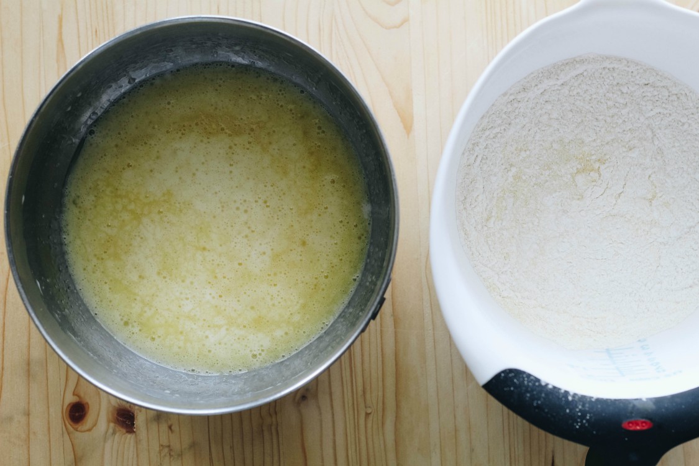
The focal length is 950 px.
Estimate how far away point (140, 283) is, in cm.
56.1
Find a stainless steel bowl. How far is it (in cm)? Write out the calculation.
Pixel: (58, 156)
Edges: (114, 394), (242, 22)
Apparent size = √((242 - 114)² + (394 - 22)²) = 393 px
Real size ≈ 22.3 cm
Depth = focal length · real size / apparent size = 950 · 22.3 / 393 = 53.9 cm
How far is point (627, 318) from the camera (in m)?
0.56
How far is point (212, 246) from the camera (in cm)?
55.7
